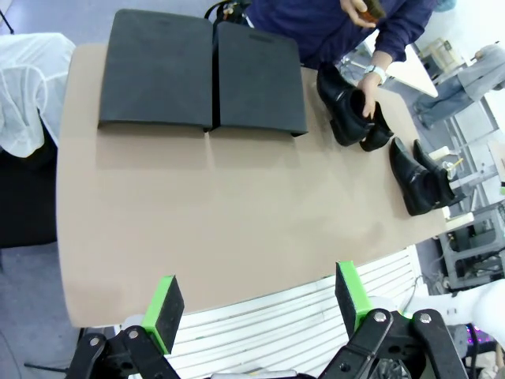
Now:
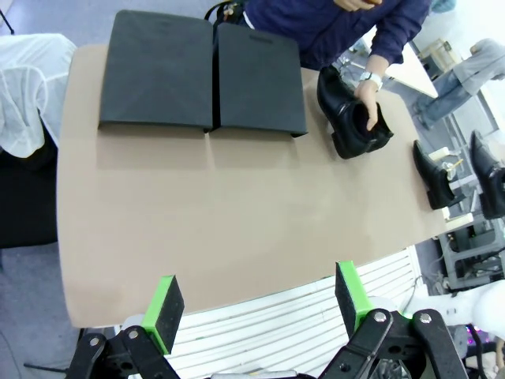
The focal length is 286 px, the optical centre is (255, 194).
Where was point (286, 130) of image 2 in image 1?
[286, 129]
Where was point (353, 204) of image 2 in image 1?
[353, 204]
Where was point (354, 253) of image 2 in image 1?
[354, 253]
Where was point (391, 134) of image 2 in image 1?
[391, 133]
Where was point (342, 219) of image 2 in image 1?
[342, 218]
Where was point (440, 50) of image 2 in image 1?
[440, 49]
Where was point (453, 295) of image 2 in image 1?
[453, 295]
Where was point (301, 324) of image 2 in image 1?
[301, 323]
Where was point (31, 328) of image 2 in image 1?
[31, 327]
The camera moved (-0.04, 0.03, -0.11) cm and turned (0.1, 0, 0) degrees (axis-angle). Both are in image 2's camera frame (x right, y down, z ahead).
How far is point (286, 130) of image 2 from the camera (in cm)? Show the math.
Match in image 1: (286, 129)
Lens distortion: small
With the camera's turn undone = (286, 129) rotated by (-0.1, 0, 0) degrees = (286, 130)
Disparity in x = 286 − 286 = 0 px, too small to triangulate
Depth ≈ 61.6 cm
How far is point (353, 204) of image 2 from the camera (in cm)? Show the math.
Match in image 1: (353, 204)
Lens distortion: small
With the camera's turn undone = (353, 204) rotated by (-0.1, 0, 0) degrees = (353, 204)
Disparity in x = 353 − 353 = 0 px, too small to triangulate
Depth ≈ 72.6 cm
